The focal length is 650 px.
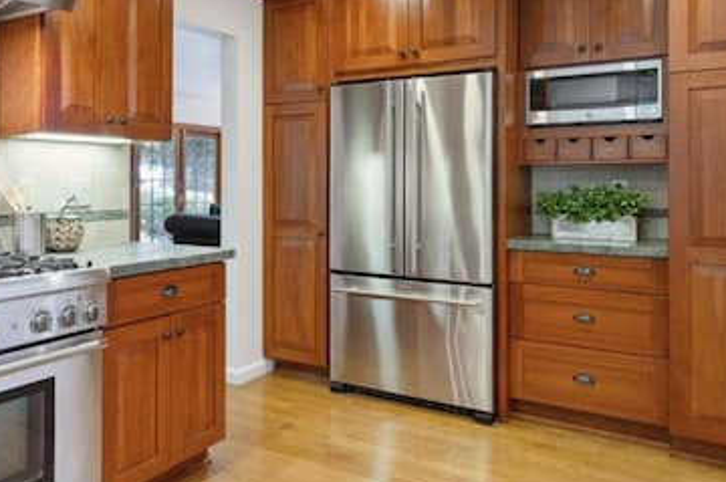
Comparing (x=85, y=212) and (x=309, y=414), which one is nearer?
(x=85, y=212)

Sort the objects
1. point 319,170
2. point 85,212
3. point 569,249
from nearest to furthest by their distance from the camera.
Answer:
point 85,212
point 569,249
point 319,170

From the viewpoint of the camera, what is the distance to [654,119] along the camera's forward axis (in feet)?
11.1

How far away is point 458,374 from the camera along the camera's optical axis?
3561mm

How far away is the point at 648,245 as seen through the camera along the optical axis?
3.46 meters

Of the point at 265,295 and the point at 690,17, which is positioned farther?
the point at 265,295

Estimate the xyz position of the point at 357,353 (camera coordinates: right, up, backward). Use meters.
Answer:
(-0.04, -0.65, -3.82)

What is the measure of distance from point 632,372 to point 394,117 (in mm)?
1762

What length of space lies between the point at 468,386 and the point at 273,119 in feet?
6.51

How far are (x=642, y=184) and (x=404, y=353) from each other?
1.59 metres

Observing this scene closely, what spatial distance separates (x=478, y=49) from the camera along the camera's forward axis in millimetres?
3475

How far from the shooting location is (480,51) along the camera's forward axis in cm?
347

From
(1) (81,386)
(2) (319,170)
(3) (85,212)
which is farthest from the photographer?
(2) (319,170)

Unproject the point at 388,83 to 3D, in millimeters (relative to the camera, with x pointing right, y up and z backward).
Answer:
(134, 893, -3670)

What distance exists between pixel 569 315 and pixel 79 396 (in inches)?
93.5

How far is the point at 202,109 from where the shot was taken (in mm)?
8734

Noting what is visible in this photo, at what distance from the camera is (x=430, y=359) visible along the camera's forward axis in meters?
3.63

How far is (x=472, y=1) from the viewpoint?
11.4ft

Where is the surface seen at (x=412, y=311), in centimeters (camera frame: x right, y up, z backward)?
(26, -39, -366)

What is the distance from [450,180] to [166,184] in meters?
5.62

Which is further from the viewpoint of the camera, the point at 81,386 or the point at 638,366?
the point at 638,366

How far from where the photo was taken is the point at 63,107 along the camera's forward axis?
7.59ft

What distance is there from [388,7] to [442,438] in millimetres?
2360
